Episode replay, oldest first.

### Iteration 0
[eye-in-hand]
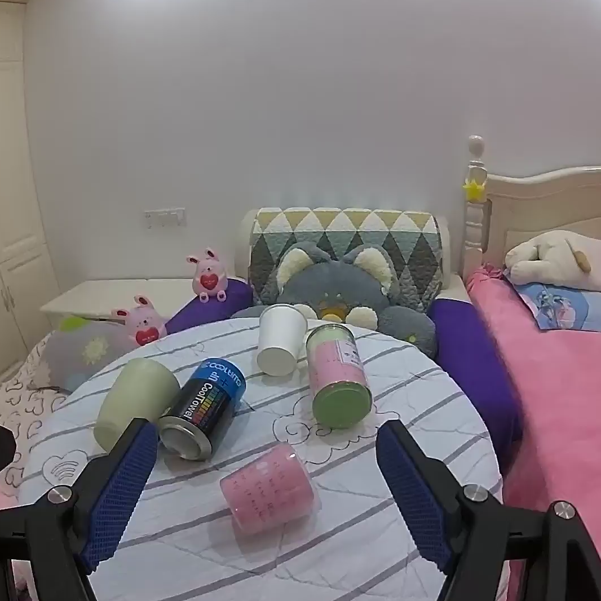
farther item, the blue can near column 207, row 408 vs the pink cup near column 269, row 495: the blue can

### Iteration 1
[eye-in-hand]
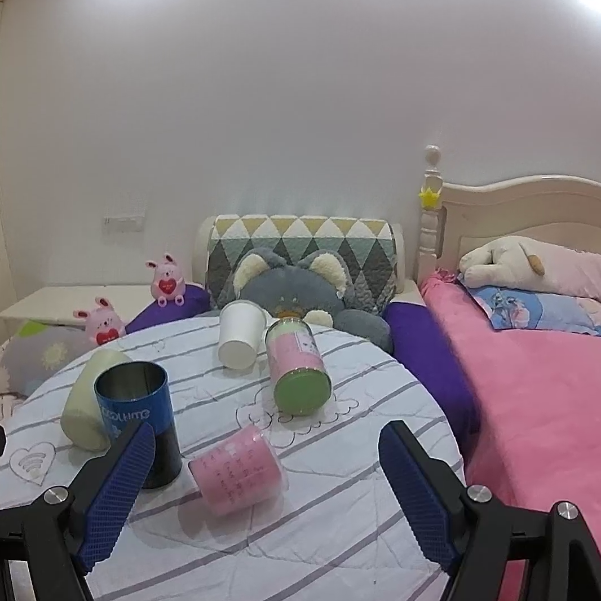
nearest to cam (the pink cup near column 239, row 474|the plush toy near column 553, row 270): the pink cup
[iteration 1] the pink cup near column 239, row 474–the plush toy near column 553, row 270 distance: 126.1 cm
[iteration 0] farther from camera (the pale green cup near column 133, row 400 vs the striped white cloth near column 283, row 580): the pale green cup
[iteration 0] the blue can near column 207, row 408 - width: 5.9 cm
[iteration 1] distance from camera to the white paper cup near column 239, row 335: 46.7 cm
